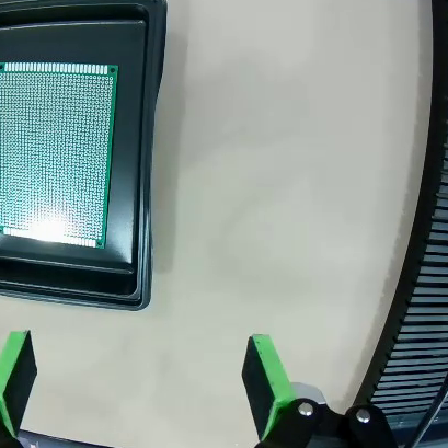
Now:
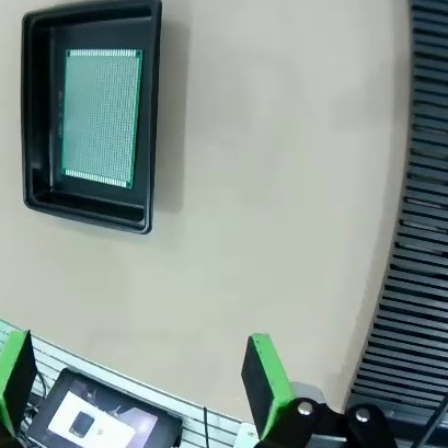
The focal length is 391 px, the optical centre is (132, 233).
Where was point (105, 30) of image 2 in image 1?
[60, 35]
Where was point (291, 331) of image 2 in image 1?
[298, 373]
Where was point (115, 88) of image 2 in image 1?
[77, 116]
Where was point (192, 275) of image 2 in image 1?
[186, 337]
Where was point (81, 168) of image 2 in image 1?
[28, 224]
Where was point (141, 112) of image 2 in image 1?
[117, 149]
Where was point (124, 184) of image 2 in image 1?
[95, 243]
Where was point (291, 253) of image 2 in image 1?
[303, 300]
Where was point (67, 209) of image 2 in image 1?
[20, 284]
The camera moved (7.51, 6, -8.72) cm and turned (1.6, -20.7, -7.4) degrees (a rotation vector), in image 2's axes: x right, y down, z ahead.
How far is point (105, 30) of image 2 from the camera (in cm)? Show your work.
In image 1: (60, 35)
Lens distortion: too large to triangulate
Estimated depth ≈ 30.8 cm
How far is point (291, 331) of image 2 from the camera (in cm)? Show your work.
In image 1: (298, 373)
Lens distortion: too large to triangulate
Estimated depth ≈ 30.4 cm
